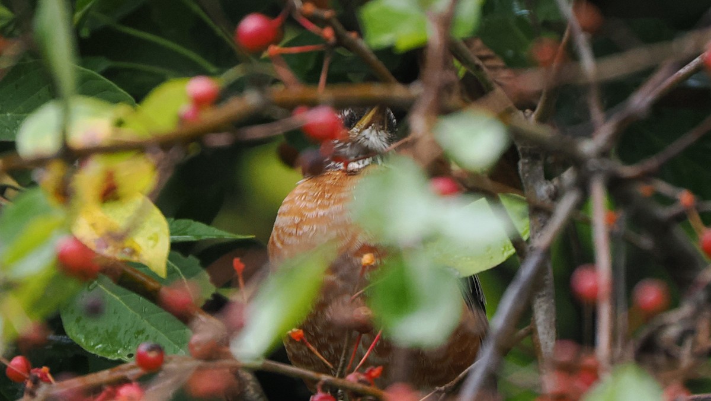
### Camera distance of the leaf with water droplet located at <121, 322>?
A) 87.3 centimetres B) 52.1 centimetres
B

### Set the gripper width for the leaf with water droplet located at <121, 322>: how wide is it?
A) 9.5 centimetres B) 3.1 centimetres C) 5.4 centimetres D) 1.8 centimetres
B

